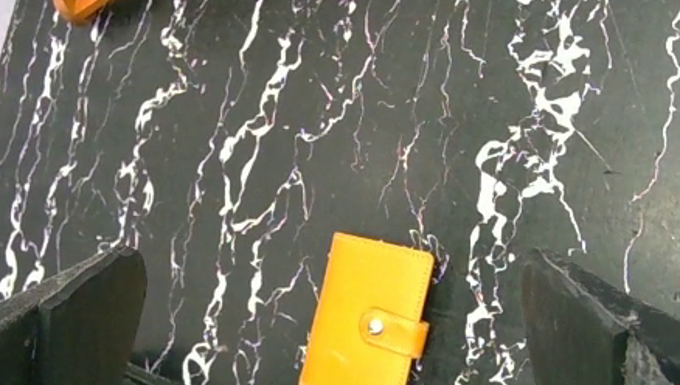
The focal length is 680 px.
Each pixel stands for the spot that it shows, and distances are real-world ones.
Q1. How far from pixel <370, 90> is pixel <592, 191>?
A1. The distance is about 7 inches.

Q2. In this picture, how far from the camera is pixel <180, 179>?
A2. 22 inches from the camera.

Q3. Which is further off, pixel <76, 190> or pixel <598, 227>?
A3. My answer is pixel <76, 190>.

